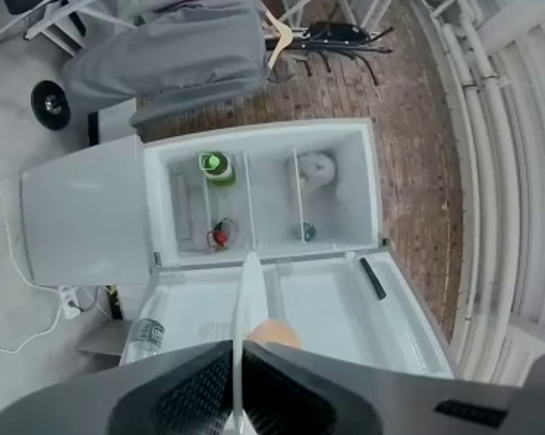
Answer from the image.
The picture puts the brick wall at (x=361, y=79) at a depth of 132.4 centimeters.
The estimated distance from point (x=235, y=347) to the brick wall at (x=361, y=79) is 168.3 centimeters.
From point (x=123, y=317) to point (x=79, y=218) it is 91.9 centimeters.
